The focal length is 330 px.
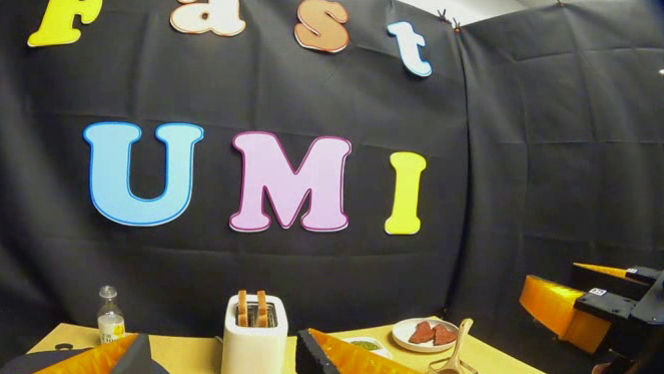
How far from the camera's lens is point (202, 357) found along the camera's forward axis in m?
0.61

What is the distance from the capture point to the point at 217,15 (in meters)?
0.85

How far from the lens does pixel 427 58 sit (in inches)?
46.69

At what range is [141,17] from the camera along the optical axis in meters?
0.74

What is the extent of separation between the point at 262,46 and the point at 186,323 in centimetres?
97.8

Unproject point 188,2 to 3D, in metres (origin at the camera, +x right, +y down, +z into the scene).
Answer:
(-0.406, -0.700, 0.812)

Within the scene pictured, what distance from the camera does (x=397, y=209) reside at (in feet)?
3.54

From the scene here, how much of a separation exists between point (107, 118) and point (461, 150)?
1.26 metres

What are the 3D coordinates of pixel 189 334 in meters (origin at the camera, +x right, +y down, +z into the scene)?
(-0.372, 0.486, 0.758)

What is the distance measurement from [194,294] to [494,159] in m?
1.20

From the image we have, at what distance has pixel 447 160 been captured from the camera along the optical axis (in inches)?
46.96

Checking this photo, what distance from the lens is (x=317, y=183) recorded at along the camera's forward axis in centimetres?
95.5

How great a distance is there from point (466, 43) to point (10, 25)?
1.76 meters

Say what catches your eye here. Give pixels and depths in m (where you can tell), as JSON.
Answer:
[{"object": "wire chopstick holder", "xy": [449, 370]}, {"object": "plate", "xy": [423, 335], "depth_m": 0.815}, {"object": "white toaster", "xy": [254, 339], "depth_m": 0.529}, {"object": "small bottle", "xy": [109, 316], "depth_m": 0.524}]

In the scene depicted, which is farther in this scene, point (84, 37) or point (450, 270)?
point (450, 270)

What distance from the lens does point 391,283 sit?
1059mm

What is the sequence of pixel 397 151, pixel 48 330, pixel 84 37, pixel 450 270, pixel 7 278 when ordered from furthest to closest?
pixel 450 270, pixel 397 151, pixel 84 37, pixel 48 330, pixel 7 278
